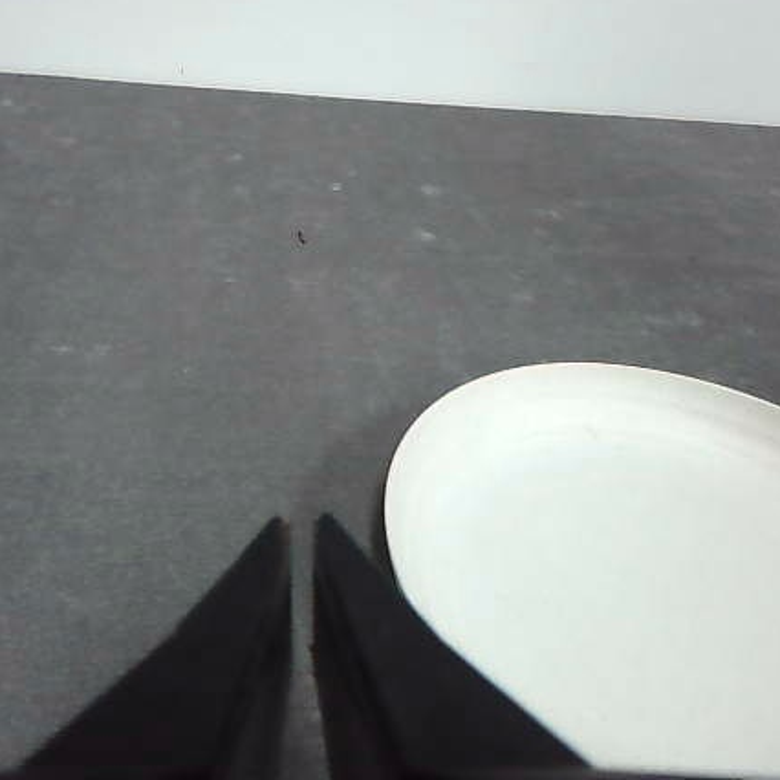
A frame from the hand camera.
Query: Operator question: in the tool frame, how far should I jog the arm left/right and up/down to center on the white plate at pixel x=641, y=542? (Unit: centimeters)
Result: 12.0 centimeters right; 10.1 centimeters down
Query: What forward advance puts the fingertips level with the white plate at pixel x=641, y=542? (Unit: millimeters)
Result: 150 millimeters
